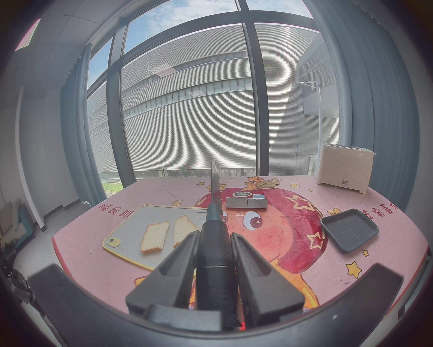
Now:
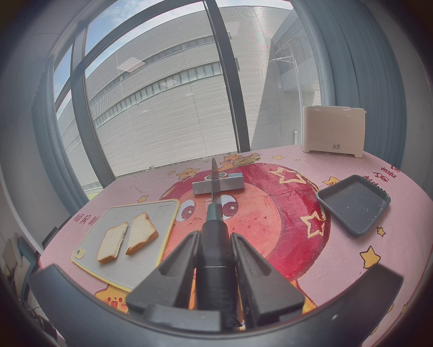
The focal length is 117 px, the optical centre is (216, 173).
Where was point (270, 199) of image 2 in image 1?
[286, 219]
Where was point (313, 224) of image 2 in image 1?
[315, 240]
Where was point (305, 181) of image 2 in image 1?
[314, 209]
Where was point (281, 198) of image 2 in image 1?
[294, 219]
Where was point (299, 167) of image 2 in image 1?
[311, 197]
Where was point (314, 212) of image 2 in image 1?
[317, 232]
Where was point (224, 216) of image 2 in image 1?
[252, 227]
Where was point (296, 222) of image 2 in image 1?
[303, 238]
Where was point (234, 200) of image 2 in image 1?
[259, 216]
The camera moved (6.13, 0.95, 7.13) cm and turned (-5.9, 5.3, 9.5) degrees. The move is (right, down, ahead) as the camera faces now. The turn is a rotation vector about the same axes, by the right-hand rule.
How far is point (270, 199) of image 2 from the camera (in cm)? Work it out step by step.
In image 1: (286, 219)
Lens distortion: too large to triangulate
Depth by eye ≈ 20.3 cm
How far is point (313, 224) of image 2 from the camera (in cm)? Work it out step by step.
In image 1: (315, 240)
Lens distortion: too large to triangulate
Depth by eye ≈ 13.0 cm
